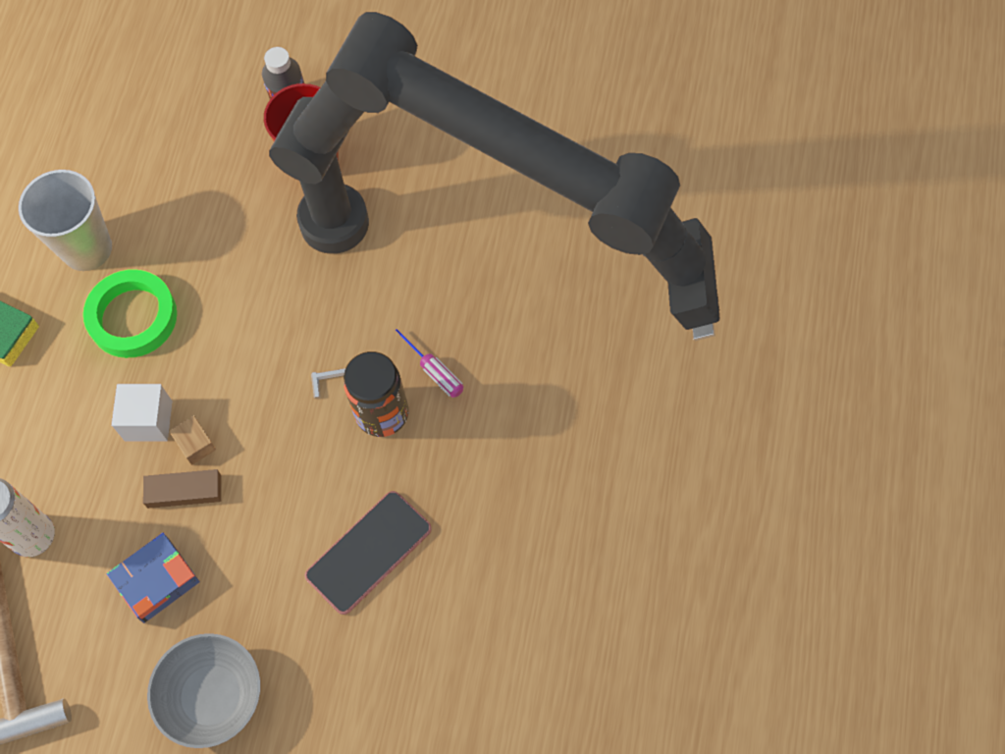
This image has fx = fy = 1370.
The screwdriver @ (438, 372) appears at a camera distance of 1.62m.
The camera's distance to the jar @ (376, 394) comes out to 1.51m.
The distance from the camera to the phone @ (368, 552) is 1.55m.
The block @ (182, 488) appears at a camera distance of 1.58m.
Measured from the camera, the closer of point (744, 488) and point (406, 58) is point (406, 58).
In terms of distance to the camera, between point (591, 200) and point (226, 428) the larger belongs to point (226, 428).
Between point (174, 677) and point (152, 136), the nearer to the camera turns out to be point (174, 677).
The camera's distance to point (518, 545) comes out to 1.55m.
